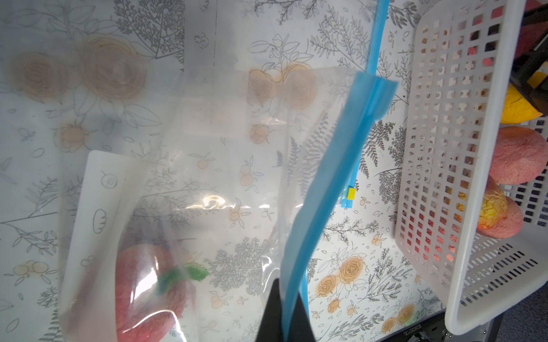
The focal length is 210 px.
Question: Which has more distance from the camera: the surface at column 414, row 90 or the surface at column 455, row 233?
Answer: Farther: the surface at column 414, row 90

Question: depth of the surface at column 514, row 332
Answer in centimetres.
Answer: 47.4 centimeters or so.

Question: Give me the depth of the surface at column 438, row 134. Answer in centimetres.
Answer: 20.7 centimeters or so.

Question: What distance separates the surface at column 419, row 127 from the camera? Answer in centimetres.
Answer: 23.3 centimeters, roughly.

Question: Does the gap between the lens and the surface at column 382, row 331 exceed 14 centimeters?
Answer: yes

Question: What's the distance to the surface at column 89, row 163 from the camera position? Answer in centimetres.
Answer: Maybe 15.7 centimeters.

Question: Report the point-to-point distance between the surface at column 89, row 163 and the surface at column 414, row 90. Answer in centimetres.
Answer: Close to 32.0 centimeters.

